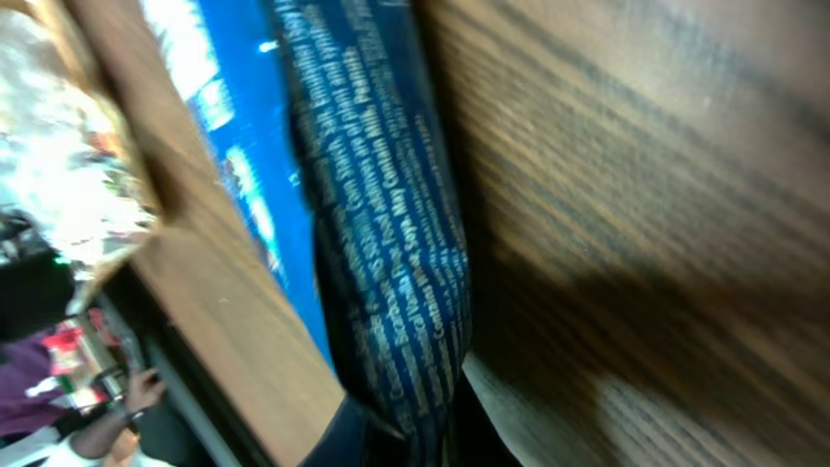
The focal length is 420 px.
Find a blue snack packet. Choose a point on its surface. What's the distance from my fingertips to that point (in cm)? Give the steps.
Where the fingertips would meet: pixel (410, 385), depth ≈ 9.5 cm
Blue snack packet: pixel (298, 71), depth ≈ 6.4 cm
Ahead = object depth - fingertip depth = 6.4 - 9.5 = -3.1 cm
Right of the fingertips ≈ -1.7 cm
Down from the fingertips ≈ -5.9 cm
Total distance = √(ahead² + right² + down²) = √((-3.1)² + (-1.7)² + (-5.9)²) = 6.9 cm
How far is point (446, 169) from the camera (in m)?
0.08
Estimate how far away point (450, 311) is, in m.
0.07
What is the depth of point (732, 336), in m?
0.07
